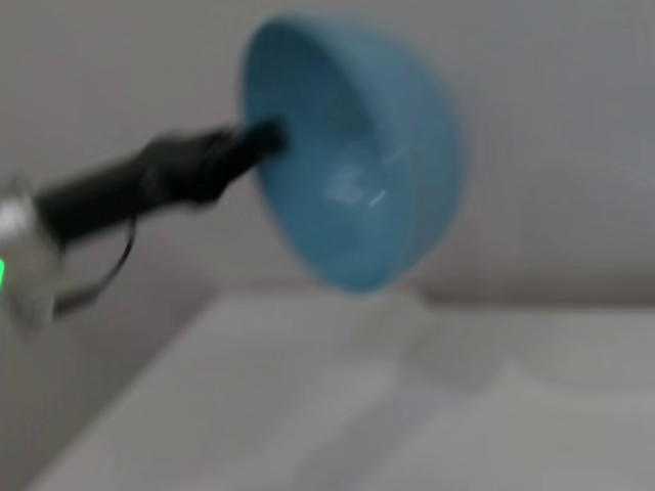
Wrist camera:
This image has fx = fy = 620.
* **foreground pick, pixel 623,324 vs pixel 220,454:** Pixel 623,324
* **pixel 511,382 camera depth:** 45.8 centimetres
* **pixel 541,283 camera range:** 56.5 centimetres
